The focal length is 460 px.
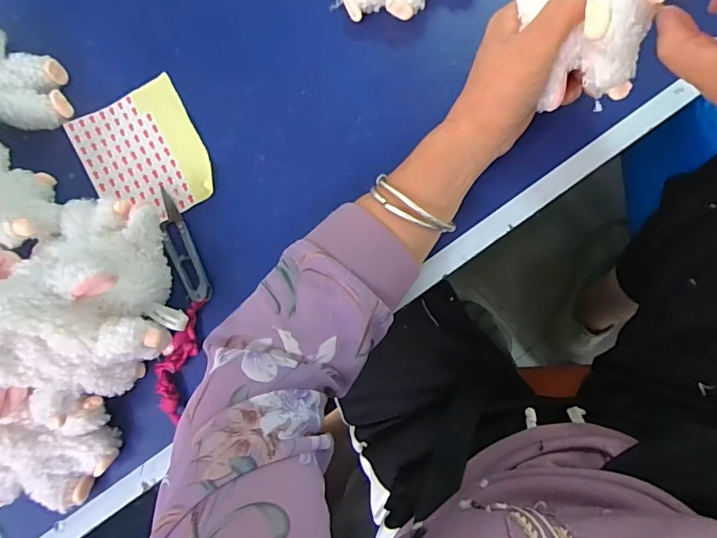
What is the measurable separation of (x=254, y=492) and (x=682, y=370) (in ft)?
1.384

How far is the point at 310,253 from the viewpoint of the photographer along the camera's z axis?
31.8cm

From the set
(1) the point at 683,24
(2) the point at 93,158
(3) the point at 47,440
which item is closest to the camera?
(1) the point at 683,24

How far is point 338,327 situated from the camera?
31.3cm

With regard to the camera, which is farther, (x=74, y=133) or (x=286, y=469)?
(x=74, y=133)

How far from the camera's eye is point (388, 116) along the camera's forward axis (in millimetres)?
396

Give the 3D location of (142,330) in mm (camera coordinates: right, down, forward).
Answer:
(-148, 43, 325)

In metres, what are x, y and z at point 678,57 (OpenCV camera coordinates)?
(0.179, -0.118, 0.256)

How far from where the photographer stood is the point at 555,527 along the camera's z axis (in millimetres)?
266

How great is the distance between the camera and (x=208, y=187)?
40.6 cm

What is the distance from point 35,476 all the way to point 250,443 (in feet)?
0.694

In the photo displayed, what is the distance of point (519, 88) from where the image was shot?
30.2 cm

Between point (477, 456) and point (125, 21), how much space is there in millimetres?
512

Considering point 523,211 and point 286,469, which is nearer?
point 286,469

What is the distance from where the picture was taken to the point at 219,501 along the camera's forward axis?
0.766 ft

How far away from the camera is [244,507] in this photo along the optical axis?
232 mm

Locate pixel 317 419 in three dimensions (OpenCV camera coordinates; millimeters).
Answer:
(-27, 100, 305)

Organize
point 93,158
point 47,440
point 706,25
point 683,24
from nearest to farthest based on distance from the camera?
1. point 683,24
2. point 706,25
3. point 47,440
4. point 93,158

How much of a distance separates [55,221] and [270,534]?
12.17 inches

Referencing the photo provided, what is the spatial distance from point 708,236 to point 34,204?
2.022 ft

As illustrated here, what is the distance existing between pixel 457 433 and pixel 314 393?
0.670ft

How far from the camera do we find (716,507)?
1.008 feet

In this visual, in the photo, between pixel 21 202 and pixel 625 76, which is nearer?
pixel 625 76
